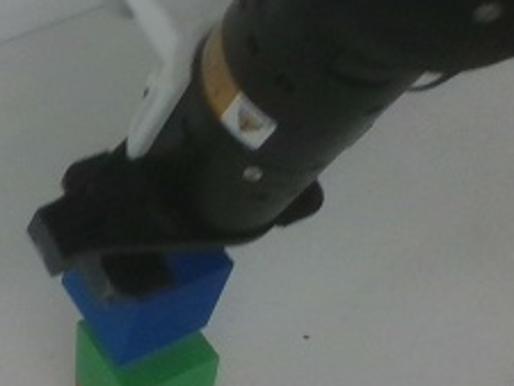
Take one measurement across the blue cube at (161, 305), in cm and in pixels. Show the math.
Real size ≈ 6.0 cm
Endpoints: (85, 320), (218, 295)
Size in pixels = √((218 - 85)² + (320 - 295)²) = 135 px
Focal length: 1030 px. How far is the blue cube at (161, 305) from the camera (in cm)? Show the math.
Distance from the camera = focal length · real size / size in pixels = 1030 · 6.0 / 135 = 45.8 cm
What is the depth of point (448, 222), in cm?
68.2
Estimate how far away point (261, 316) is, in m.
0.619
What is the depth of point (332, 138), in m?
0.304
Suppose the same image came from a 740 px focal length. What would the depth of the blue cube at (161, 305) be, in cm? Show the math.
Distance from the camera = focal length · real size / size in pixels = 740 · 6.0 / 135 = 32.9 cm
